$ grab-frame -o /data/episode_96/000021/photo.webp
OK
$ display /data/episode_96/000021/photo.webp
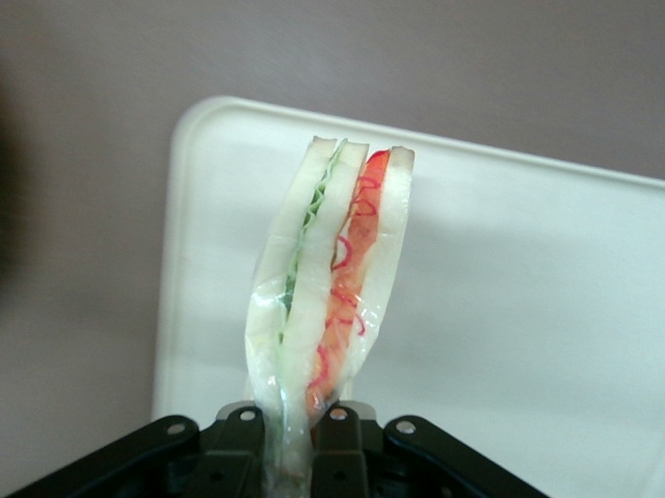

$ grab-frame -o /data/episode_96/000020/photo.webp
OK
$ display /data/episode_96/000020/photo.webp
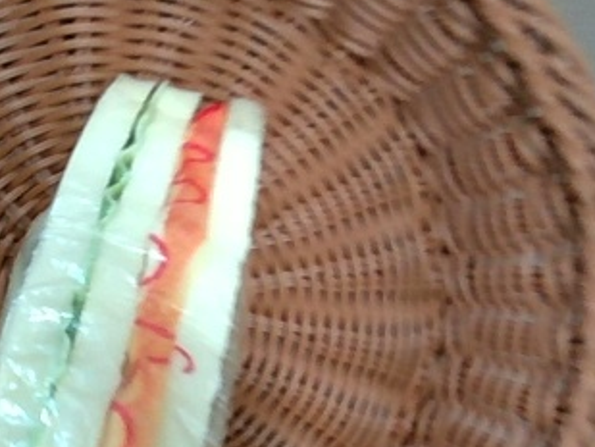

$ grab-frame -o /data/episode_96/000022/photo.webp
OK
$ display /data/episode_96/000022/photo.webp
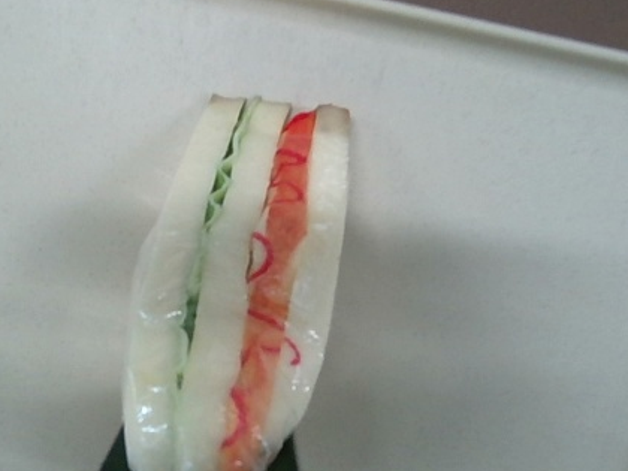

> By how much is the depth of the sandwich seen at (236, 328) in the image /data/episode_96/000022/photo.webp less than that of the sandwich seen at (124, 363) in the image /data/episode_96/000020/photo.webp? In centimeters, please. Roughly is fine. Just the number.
3
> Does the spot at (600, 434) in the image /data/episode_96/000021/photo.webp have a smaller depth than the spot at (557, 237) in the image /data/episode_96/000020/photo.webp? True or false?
false
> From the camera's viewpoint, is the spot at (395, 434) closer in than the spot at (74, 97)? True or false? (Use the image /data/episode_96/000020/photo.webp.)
false
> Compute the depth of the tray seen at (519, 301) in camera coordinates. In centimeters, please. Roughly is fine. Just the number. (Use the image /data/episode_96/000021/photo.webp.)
27
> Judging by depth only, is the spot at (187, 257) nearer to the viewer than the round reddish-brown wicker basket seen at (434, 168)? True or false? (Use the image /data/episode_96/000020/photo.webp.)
true
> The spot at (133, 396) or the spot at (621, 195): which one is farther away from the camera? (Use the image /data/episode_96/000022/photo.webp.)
spot at (621, 195)
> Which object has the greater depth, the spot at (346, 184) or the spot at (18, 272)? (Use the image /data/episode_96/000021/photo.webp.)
spot at (18, 272)
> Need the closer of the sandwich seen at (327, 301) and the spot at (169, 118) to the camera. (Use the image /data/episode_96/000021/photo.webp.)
sandwich seen at (327, 301)
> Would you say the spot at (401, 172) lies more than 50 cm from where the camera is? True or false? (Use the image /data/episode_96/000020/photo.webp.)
false
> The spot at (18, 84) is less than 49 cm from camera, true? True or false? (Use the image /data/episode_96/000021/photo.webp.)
true
